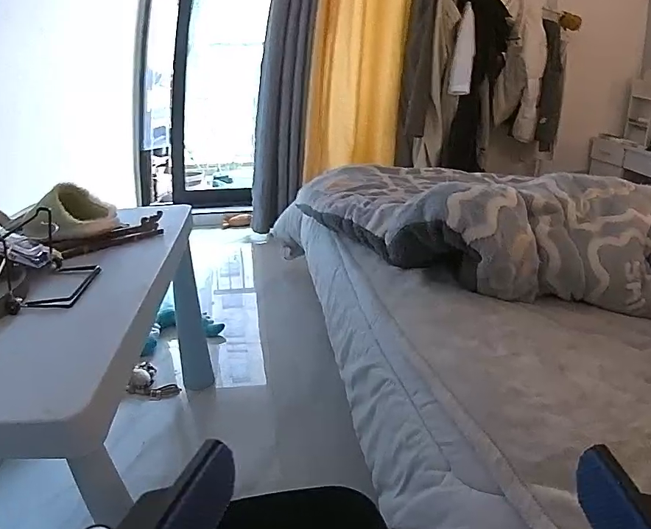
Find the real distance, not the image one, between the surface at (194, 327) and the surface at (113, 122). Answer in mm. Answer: 1380 millimetres.
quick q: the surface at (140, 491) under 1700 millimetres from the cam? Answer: Yes.
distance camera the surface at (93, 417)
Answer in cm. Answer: 36.5 centimetres.
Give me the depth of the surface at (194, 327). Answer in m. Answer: 1.073 metres.
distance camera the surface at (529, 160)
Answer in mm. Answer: 2328 millimetres.
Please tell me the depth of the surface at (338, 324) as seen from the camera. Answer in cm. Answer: 87.0 centimetres.
